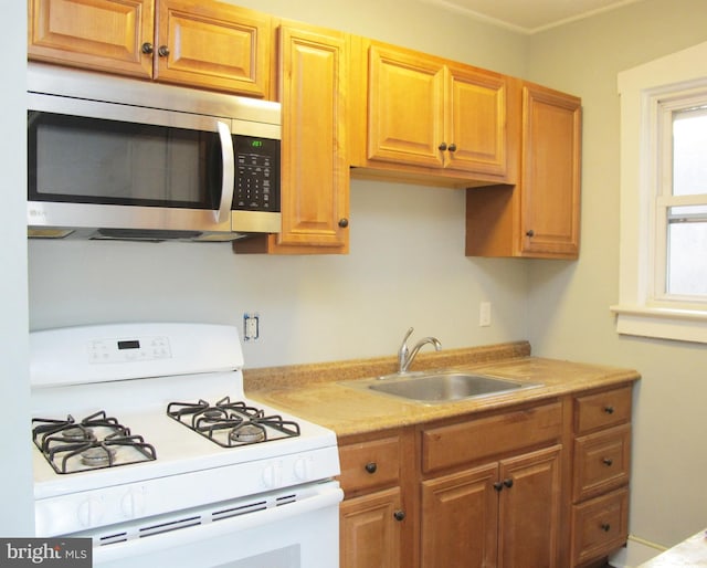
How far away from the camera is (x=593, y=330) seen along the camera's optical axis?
10.1ft

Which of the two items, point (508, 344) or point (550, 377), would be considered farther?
point (508, 344)

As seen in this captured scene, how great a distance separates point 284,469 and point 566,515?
5.02 ft

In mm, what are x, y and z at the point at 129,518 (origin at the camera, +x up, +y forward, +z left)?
(-509, 1380, 485)

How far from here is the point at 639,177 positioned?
2895mm

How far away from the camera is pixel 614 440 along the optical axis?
2844mm

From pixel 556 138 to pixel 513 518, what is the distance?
5.59 ft

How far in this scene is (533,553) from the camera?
8.11ft

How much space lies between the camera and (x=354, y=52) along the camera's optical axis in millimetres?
2258

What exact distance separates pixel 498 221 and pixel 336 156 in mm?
1052

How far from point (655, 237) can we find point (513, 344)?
855 mm

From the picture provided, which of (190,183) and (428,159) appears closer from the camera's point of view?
(190,183)

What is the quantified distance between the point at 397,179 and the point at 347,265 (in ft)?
1.42

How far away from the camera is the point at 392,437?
6.50 feet

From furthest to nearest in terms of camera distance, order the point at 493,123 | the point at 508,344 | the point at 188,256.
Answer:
the point at 508,344, the point at 493,123, the point at 188,256

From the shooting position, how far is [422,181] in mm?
2824

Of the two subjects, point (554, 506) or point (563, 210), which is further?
point (563, 210)

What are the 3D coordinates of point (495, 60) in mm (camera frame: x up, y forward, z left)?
(1126, 3203, -714)

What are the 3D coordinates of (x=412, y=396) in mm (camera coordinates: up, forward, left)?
(-476, 2703, -251)

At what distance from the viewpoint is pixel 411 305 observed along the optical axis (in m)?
2.89

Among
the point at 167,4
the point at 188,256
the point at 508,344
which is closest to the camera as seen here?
the point at 167,4

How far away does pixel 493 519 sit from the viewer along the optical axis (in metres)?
2.30

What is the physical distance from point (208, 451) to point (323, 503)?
1.10 feet
